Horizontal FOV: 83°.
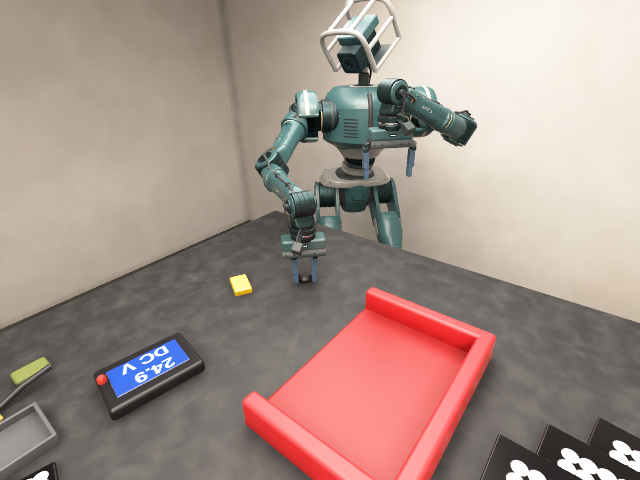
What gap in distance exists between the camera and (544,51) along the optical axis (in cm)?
148.8

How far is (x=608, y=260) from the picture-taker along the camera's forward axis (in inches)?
63.80

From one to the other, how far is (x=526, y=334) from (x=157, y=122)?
2361 mm

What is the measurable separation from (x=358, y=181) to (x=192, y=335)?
37.86 inches

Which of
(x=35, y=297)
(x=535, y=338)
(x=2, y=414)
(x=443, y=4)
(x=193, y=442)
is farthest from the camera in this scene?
(x=35, y=297)

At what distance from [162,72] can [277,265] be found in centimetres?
187.3

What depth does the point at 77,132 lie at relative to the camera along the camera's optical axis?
2.008 meters

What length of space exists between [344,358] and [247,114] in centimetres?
239.4

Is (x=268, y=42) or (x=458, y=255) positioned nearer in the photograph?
(x=458, y=255)

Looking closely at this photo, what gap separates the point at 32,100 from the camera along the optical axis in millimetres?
1819

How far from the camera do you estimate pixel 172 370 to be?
67.6cm

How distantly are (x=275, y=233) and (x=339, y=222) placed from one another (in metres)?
0.391

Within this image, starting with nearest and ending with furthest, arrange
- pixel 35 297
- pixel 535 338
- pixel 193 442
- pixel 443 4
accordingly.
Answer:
1. pixel 193 442
2. pixel 535 338
3. pixel 443 4
4. pixel 35 297

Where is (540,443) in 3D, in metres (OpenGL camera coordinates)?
(0.332, -0.306, -0.547)

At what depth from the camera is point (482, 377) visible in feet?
2.226

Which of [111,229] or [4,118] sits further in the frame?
[111,229]

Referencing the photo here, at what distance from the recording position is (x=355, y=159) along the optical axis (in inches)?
58.47

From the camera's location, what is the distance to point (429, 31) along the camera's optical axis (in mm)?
1728

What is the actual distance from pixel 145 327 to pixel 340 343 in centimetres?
44.8

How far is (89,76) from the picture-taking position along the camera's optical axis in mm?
1982

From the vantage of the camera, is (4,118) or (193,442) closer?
(193,442)

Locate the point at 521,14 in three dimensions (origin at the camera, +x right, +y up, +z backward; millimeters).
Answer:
(826, 925, -1490)

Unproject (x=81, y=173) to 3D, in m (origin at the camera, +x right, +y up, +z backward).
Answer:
(-1.363, 0.380, -2.077)
